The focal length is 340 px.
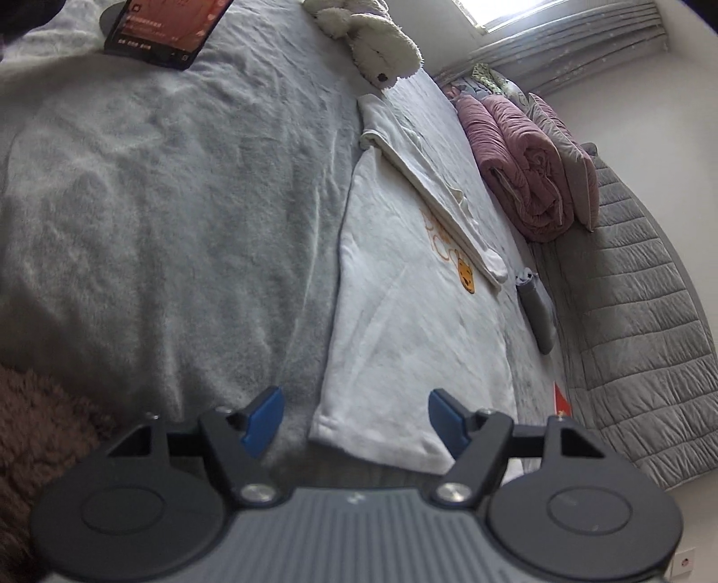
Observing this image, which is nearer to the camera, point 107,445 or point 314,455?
point 107,445

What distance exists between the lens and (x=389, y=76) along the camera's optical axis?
0.482m

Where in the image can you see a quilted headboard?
(646,314)

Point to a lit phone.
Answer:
(165, 31)

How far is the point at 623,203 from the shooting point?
1.141 m

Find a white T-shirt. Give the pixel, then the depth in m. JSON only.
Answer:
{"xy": [403, 322], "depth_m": 0.264}

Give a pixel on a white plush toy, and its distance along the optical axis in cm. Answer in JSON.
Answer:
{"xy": [373, 44], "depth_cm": 42.9}

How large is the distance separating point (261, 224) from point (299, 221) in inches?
1.29

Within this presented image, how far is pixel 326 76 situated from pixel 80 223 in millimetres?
365

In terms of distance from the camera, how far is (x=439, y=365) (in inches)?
11.44

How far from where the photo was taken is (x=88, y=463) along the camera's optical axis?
5.6 cm

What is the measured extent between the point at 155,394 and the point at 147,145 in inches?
5.00

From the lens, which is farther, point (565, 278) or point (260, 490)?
point (565, 278)

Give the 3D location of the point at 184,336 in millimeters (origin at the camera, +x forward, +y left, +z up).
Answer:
(125, 70, -8)

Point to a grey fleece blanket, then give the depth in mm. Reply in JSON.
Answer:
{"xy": [171, 215], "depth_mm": 137}

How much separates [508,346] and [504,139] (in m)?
0.946

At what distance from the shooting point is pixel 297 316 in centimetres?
18.1

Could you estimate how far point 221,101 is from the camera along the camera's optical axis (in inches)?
7.37

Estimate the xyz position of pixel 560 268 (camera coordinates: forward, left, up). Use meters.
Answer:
(1.178, -0.839, 0.196)

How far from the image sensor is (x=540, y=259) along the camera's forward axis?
123.2 centimetres

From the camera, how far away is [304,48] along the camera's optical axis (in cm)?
33.0

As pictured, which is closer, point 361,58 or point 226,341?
point 226,341
